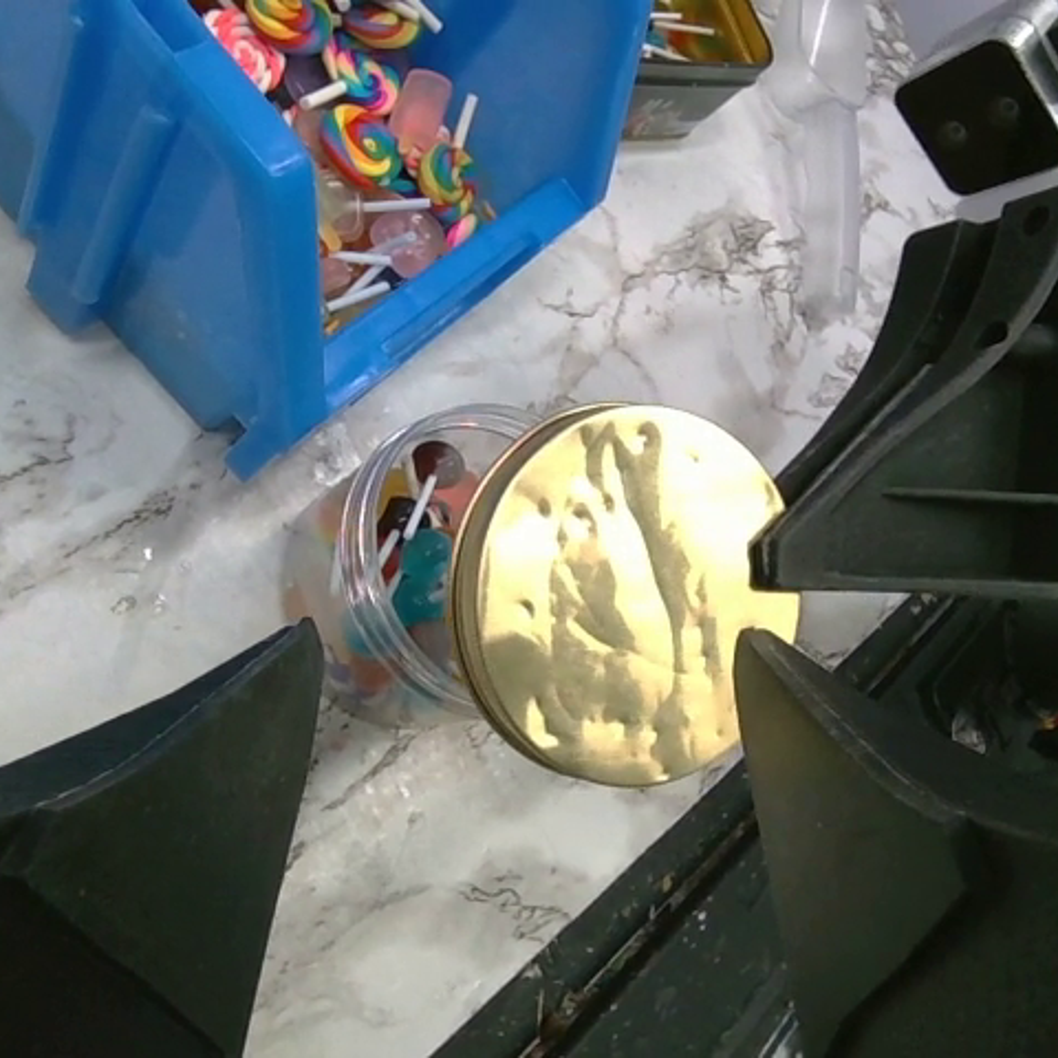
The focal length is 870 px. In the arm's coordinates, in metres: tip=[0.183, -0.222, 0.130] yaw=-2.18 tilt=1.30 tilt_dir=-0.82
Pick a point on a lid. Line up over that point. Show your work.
Lid: at (613, 591)
Spot straight below the gripper: (456, 672)
Offset right in the picture ≈ 0.030 m
Offset up in the picture ≈ 0.018 m
Picture right, in the arm's axes = (cos(yaw), sin(yaw)) = (cos(-2.18), sin(-2.18)) = (-0.572, -0.820)
Picture up, in the arm's axes = (-sin(yaw), cos(yaw)) = (0.820, -0.572)
Move = offset right * picture right + offset up * picture up = 0.030 * (-0.572, -0.820) + 0.018 * (0.820, -0.572) = (-0.002, -0.035) m
Target = tip + move = (0.183, -0.222) + (-0.002, -0.035) = (0.181, -0.257) m
Distance to move = sqrt((-0.002)^2 + (-0.035)^2) = 0.035 m
Lined up already (within 0.02 m)? 0.035 >= 0.02, so no
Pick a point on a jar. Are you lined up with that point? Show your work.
Jar: at (371, 578)
Spot straight below the gripper: (456, 672)
Offset right in the picture ≈ -0.001 m
Offset up in the picture ≈ 0.029 m
Picture right, in the arm's axes = (cos(yaw), sin(yaw)) = (cos(-2.18), sin(-2.18)) = (-0.572, -0.820)
Picture up, in the arm's axes = (-sin(yaw), cos(yaw)) = (0.820, -0.572)
Move = offset right * picture right + offset up * picture up = -0.001 * (-0.572, -0.820) + 0.029 * (0.820, -0.572) = (0.024, -0.016) m
Target = tip + move = (0.183, -0.222) + (0.024, -0.016) = (0.207, -0.238) m
Distance to move = sqrt(0.024^2 + (-0.016)^2) = 0.029 m
Lined up (within 0.02 m)? 0.029 >= 0.02, so no
